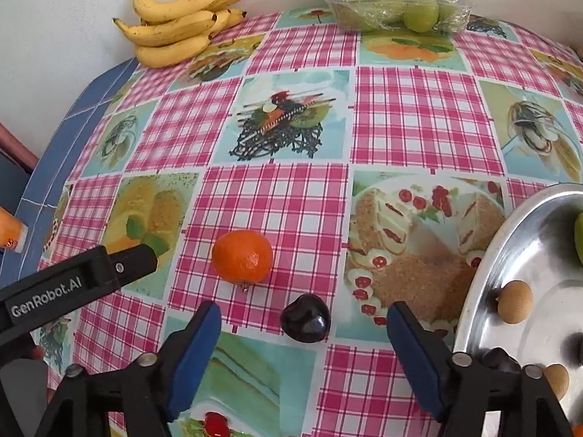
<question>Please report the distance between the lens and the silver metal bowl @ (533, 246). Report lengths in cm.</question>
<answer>About 13.3 cm from the camera.</answer>
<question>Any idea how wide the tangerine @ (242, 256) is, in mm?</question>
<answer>36 mm, roughly.</answer>
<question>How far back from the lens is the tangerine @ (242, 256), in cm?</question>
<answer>The tangerine @ (242, 256) sits about 15.0 cm away.</answer>
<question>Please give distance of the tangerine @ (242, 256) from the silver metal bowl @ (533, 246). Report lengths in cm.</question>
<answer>Close to 18.9 cm.</answer>
